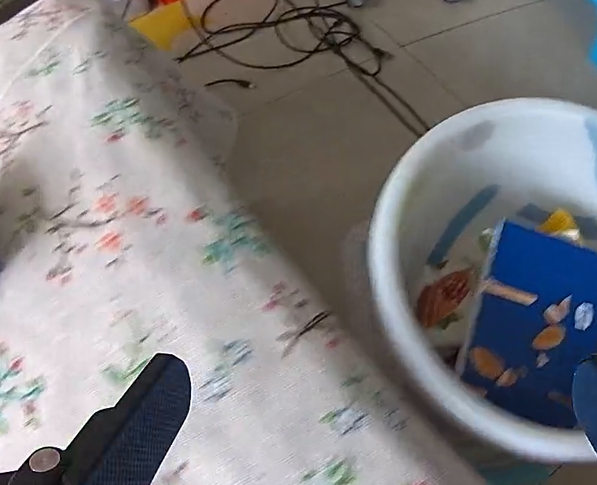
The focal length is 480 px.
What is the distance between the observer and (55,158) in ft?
0.753

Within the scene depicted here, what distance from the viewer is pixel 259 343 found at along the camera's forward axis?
17.8cm

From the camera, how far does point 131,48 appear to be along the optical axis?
28.7 cm

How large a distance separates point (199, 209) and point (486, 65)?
2.232 ft

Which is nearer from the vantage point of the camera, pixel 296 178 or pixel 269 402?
pixel 269 402

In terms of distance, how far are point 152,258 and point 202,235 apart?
0.025 meters

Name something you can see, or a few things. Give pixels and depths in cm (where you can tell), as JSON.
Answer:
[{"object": "floral cloth", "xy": [129, 246], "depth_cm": 20.1}, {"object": "blue snack box", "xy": [532, 314]}]

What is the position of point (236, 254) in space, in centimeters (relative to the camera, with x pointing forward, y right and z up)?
(19.8, -2.6, -0.5)

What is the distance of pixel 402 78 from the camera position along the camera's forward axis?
703mm

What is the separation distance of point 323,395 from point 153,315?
7.5 cm

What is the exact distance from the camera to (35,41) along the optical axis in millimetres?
283

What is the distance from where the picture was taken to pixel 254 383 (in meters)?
0.171

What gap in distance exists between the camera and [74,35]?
282 mm

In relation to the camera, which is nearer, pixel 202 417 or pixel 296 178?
pixel 202 417

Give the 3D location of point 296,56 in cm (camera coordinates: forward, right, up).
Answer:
(73.5, -1.1, 30.3)

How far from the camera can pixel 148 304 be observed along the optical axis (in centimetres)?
18.9

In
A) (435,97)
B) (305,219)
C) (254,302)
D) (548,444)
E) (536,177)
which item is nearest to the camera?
(548,444)

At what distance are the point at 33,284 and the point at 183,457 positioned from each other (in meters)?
0.107
